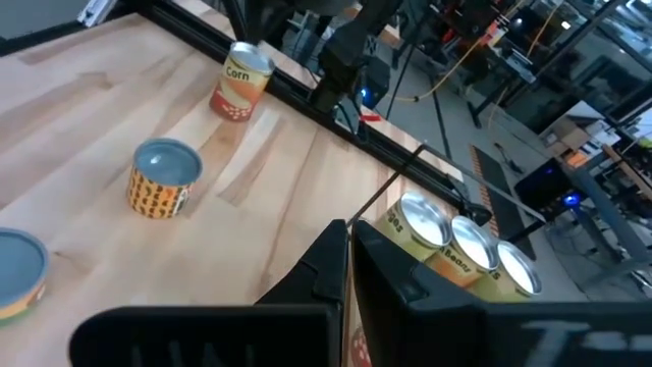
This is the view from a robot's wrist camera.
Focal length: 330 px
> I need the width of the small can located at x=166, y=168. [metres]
0.057 m
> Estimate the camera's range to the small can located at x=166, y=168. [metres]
0.328 m
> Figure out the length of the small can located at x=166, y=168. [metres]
0.084 m
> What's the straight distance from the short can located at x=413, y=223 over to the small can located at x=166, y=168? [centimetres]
25.1 cm
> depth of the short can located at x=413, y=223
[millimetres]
329 mm
